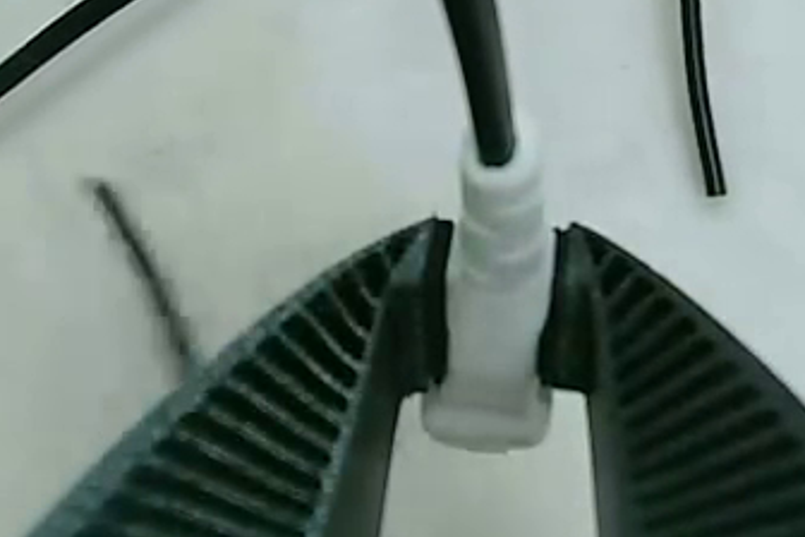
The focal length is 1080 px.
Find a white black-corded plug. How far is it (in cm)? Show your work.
Position in the image: (487, 391)
Endpoints: (449, 276), (549, 290)
Apparent size = √((549 − 449)² + (290 − 276)²) = 101 px
True size ≈ 1.2 cm
Depth = focal length × true size ÷ apparent size = 1080 × 1.2 ÷ 101 = 12.8 cm
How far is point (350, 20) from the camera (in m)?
0.205
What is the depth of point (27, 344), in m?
0.206
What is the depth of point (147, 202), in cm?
20.7
